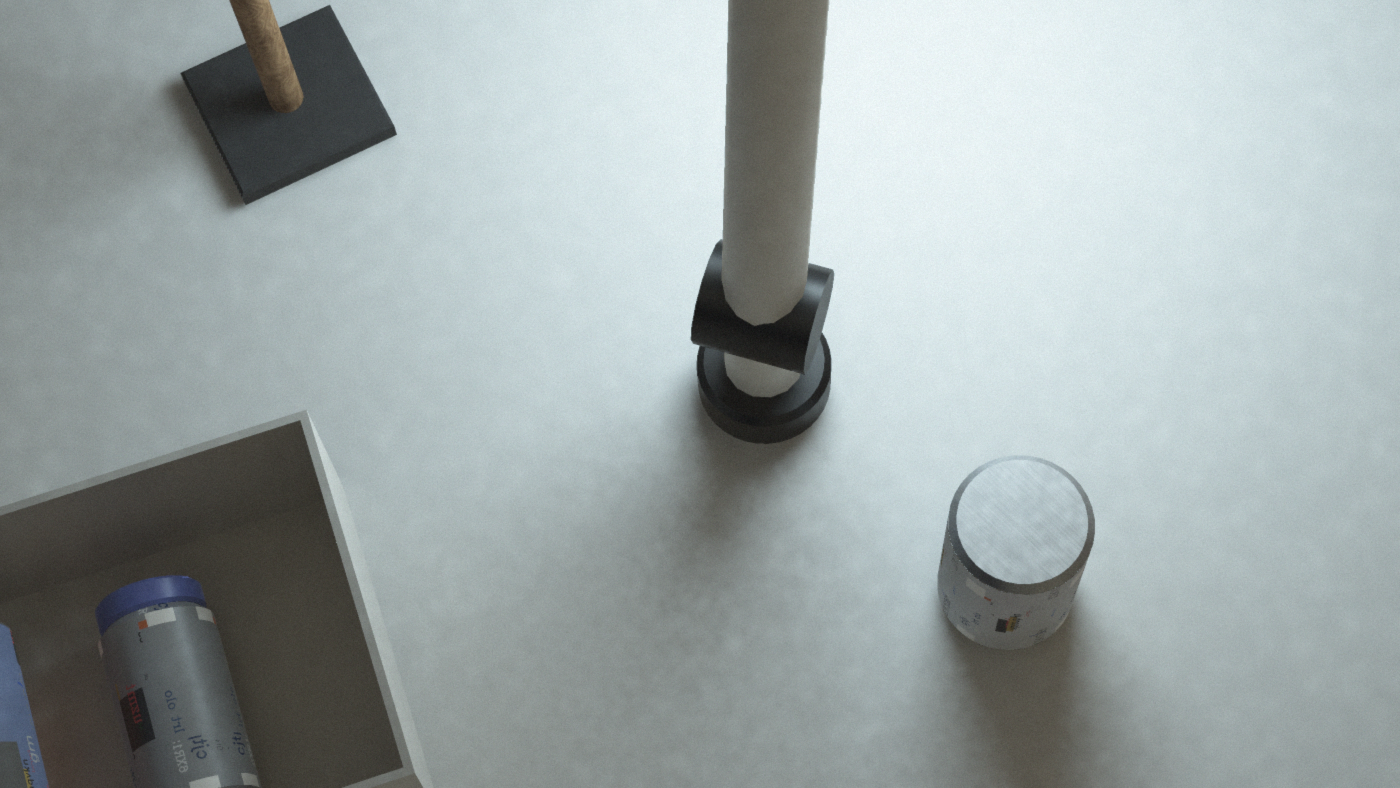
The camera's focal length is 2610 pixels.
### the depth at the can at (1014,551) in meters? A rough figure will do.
1.3 meters

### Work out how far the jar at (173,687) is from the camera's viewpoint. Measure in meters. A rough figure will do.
1.3 meters

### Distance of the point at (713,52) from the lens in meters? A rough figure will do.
1.5 meters

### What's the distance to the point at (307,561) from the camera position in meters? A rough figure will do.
1.4 meters

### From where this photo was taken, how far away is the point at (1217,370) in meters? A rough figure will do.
1.5 meters

